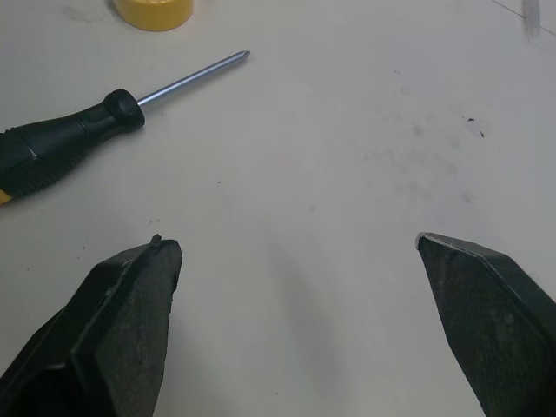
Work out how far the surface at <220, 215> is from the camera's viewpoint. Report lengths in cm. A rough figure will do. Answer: Its depth is about 16 centimetres.
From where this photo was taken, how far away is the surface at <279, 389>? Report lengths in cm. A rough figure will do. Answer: Approximately 14 centimetres.
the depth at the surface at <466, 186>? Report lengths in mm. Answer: Roughly 190 millimetres.
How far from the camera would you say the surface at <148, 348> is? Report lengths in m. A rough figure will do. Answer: It's about 0.07 metres away.
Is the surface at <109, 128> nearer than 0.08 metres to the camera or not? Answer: no
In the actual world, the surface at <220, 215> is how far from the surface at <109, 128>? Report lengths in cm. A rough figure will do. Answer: roughly 6 centimetres
